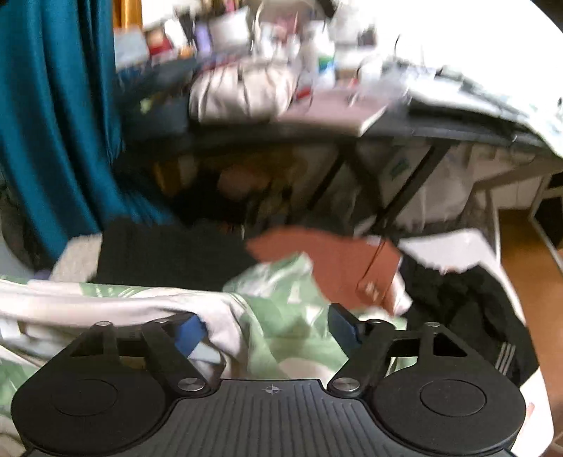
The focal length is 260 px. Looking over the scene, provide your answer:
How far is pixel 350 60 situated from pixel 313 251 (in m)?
0.537

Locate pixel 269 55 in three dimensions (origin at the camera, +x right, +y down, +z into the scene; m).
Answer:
(0.002, -0.505, 0.568)

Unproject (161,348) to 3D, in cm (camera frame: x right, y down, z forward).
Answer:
(-3.2, 3.1, 7.1)

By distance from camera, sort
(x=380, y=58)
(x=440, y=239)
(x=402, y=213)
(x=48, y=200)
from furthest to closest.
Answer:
(x=402, y=213) > (x=380, y=58) > (x=440, y=239) > (x=48, y=200)

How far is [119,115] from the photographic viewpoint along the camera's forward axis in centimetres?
43.0

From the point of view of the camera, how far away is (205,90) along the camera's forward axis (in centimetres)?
42.6

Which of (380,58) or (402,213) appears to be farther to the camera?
(402,213)

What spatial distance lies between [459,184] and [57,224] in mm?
1104

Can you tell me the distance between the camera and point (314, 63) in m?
0.535

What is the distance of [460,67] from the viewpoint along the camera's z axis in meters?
0.604

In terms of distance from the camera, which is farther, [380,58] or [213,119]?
[380,58]

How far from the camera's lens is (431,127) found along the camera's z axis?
367 millimetres

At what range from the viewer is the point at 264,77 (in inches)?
15.32

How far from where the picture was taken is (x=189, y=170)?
0.850m

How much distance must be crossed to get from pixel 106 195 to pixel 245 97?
0.320 meters

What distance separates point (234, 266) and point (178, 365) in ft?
0.850

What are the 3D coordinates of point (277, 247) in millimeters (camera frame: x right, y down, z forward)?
(14, 4, 393)

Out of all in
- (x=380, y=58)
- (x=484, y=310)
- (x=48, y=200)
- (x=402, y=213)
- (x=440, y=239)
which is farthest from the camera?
(x=402, y=213)

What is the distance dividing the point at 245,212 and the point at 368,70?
0.522 metres

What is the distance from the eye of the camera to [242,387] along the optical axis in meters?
0.056

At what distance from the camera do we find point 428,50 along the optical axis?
23.46 inches

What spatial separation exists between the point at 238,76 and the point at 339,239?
33.5 centimetres

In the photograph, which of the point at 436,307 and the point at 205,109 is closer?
the point at 436,307
